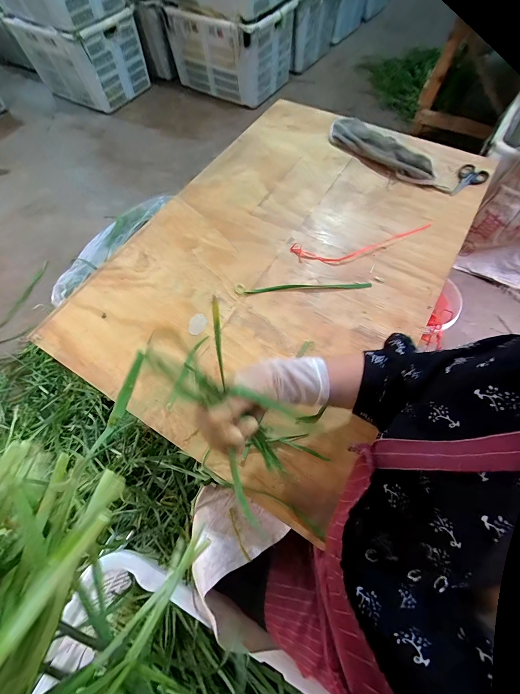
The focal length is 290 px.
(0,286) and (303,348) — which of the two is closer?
(303,348)

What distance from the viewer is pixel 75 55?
1.648 metres

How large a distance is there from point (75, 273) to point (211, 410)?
76.2cm

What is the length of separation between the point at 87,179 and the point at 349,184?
166.5 cm

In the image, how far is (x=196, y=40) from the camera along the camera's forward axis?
5.486ft

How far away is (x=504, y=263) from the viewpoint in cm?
123.8

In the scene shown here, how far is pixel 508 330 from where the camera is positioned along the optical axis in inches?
46.95

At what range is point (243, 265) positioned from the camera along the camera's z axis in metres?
0.591

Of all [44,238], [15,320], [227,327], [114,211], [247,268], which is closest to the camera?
[227,327]

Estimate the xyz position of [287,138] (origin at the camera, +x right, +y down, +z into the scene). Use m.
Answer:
(0.077, -0.579, 0.807)

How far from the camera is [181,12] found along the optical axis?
1607mm

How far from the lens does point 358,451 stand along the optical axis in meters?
0.268

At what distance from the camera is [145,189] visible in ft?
5.648

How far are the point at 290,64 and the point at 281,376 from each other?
2.537 meters

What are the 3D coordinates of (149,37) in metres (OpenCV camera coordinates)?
(-0.713, -1.994, 1.872)

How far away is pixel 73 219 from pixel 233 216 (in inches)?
46.91

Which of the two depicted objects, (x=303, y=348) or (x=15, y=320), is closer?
(x=303, y=348)

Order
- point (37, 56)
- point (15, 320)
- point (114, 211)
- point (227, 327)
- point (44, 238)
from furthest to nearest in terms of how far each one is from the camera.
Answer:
1. point (37, 56)
2. point (114, 211)
3. point (44, 238)
4. point (15, 320)
5. point (227, 327)

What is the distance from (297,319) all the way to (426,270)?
0.939 ft

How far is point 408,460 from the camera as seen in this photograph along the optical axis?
239mm

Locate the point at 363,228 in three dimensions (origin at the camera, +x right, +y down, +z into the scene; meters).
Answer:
(0.226, -0.259, 0.635)

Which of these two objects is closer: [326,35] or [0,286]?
[0,286]

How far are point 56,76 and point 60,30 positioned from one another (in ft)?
1.312
